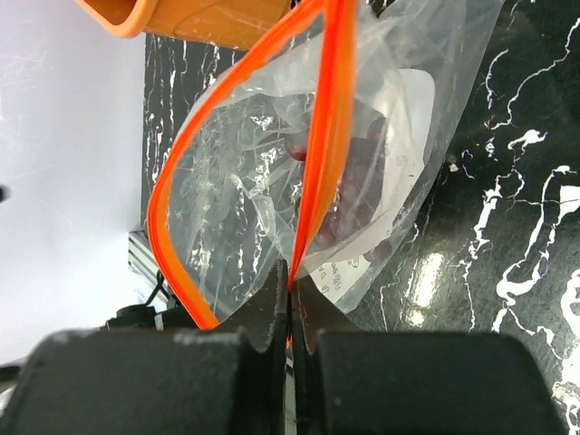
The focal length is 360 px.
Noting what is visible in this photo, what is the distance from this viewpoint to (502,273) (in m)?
0.266

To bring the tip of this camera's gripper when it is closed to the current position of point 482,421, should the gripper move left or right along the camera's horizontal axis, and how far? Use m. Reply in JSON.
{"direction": "right", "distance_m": 0.017}

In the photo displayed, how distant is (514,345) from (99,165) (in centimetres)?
79.0

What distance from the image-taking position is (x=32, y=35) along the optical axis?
0.565 m

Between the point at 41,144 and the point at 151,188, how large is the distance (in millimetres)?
198

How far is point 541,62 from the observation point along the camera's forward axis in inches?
9.26

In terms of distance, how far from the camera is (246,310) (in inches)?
3.62

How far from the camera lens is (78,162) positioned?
2.209 feet

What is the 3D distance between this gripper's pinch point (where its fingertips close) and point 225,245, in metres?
0.402

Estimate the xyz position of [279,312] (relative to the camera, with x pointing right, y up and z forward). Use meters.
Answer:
(-0.004, -0.023, 0.091)

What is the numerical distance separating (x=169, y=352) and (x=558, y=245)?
28.2 cm

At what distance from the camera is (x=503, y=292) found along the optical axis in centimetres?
26.7

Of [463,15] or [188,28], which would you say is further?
[188,28]

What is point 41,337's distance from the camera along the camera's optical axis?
0.744 meters

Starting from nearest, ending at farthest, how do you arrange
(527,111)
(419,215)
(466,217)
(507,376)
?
(507,376)
(527,111)
(466,217)
(419,215)

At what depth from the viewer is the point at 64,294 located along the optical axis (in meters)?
0.745

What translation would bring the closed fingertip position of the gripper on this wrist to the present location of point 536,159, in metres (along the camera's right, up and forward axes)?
(0.170, 0.062, 0.094)

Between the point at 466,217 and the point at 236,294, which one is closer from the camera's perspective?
the point at 466,217

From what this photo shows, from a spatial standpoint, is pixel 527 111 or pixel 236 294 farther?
pixel 236 294

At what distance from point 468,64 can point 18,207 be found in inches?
28.92

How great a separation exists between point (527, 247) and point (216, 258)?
425mm

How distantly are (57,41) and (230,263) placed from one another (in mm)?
476

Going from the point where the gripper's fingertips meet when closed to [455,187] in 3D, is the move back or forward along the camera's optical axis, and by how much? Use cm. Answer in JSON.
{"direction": "forward", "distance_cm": 13.5}

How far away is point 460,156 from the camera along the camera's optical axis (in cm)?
27.9

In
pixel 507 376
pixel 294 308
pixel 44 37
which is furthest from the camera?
pixel 44 37

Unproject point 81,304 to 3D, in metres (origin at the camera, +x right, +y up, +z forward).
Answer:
(-0.469, -0.182, 0.776)

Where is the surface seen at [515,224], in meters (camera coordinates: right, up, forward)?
(0.162, -0.002, 0.256)
